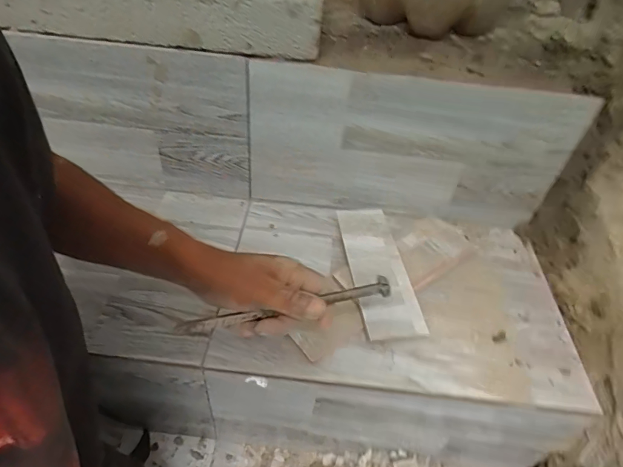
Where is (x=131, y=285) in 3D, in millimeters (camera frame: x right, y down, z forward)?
(-207, 60, 467)

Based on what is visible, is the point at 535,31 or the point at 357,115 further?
the point at 535,31

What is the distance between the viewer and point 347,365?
0.41m

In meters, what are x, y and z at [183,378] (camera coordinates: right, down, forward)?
(-0.133, 0.152, 0.424)

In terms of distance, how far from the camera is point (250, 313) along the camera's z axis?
0.36 meters

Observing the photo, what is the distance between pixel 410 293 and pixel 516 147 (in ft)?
0.74

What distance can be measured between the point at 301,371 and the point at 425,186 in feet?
1.00

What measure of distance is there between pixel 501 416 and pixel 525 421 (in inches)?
1.03

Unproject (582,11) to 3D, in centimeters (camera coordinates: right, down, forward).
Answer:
(44.0, -36.0, 66.0)

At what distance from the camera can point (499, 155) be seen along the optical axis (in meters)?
0.51

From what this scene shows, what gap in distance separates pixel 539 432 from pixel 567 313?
0.14 metres

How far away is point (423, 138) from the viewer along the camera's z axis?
49.9 cm

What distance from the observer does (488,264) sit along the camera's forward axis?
1.754 feet

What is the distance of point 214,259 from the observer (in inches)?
14.11

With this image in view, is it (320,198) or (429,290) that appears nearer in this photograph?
(429,290)

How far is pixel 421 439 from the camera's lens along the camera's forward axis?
481 millimetres

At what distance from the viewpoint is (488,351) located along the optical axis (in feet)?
1.45

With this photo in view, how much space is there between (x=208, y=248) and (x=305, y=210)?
0.23 metres

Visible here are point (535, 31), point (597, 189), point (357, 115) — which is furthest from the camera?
point (535, 31)

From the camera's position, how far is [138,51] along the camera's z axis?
1.440 feet

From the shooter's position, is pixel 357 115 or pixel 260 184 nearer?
pixel 357 115

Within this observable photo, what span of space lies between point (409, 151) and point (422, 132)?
3.1 centimetres

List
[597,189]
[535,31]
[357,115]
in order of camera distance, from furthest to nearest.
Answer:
1. [535,31]
2. [597,189]
3. [357,115]
